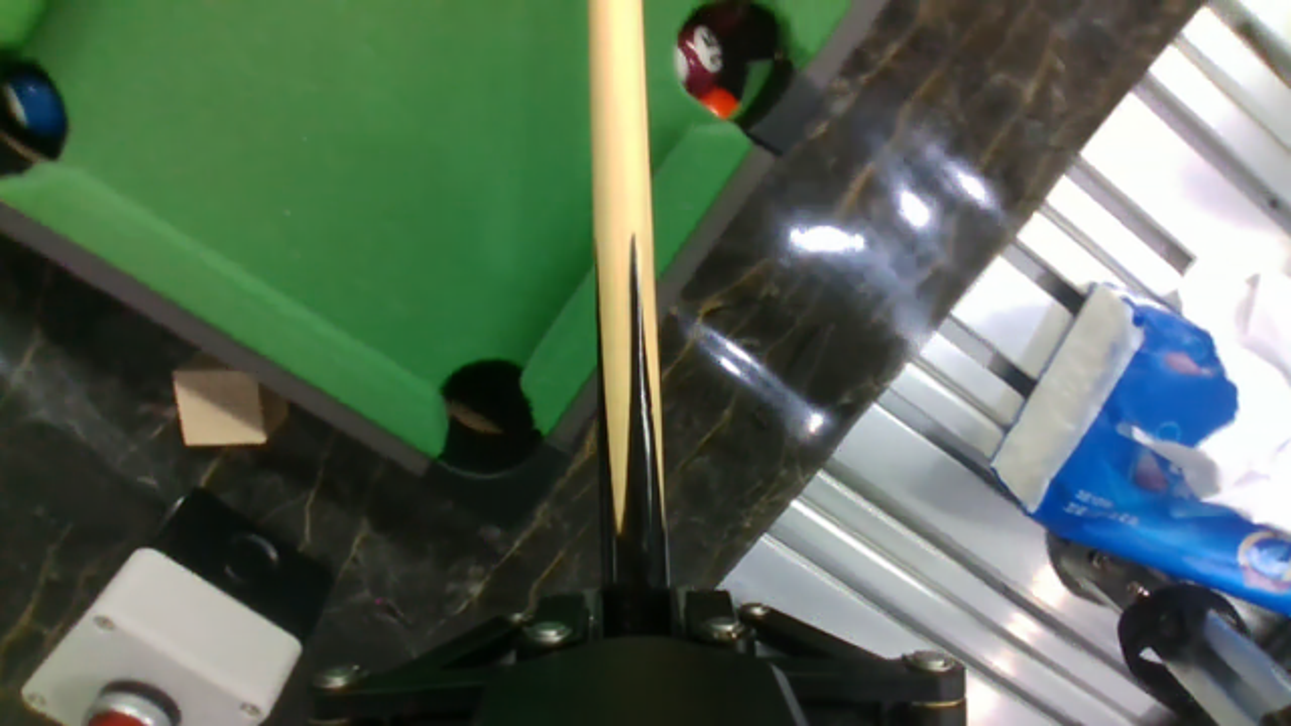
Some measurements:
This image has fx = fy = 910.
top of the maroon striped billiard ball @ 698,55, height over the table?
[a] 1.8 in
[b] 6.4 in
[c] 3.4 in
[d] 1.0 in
a

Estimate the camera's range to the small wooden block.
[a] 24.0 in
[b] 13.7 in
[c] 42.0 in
b

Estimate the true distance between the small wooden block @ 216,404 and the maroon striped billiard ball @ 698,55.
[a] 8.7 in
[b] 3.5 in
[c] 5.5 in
a

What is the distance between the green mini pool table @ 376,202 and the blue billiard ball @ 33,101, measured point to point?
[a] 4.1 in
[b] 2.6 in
a

